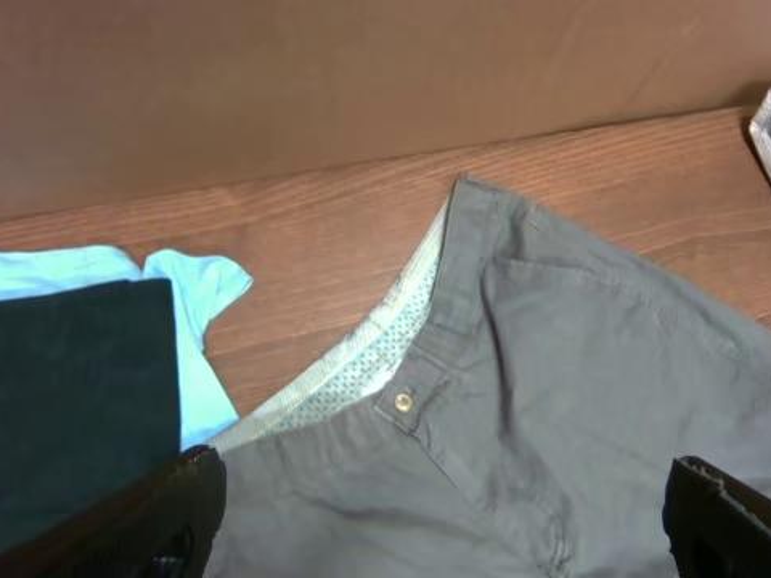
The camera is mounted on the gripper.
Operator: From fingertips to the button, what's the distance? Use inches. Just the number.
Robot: 15.0
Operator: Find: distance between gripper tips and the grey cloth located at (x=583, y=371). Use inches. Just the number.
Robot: 16.9
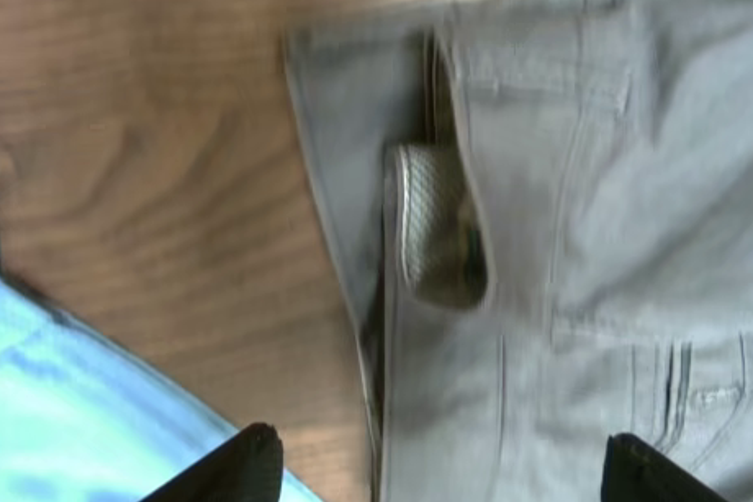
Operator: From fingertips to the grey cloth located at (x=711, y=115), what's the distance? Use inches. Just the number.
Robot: 5.8
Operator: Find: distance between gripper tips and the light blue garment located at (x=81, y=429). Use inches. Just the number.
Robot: 6.6
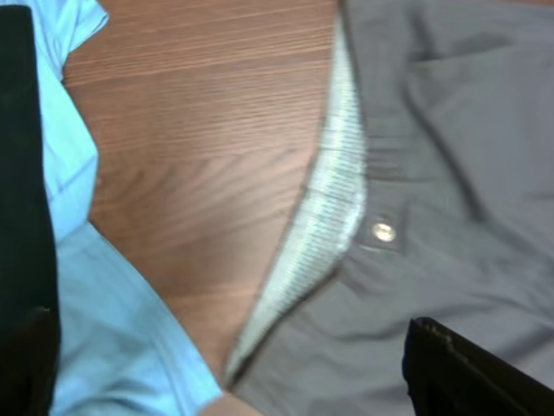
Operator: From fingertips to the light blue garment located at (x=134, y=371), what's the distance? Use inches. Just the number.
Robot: 13.2
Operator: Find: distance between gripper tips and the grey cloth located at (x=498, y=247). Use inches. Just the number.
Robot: 16.4
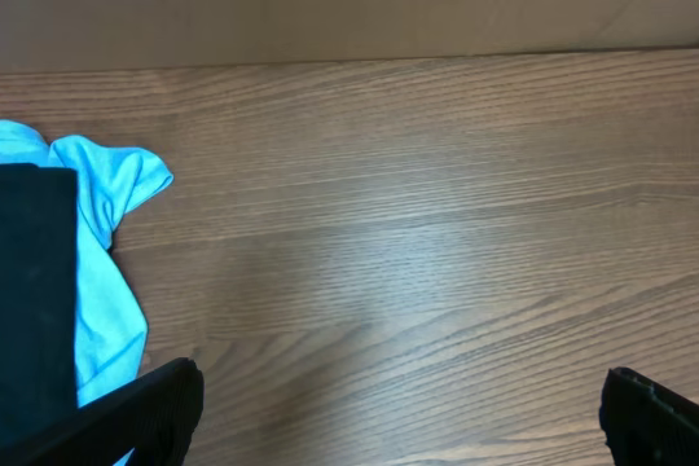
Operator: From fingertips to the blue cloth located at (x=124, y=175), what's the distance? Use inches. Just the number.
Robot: 14.3
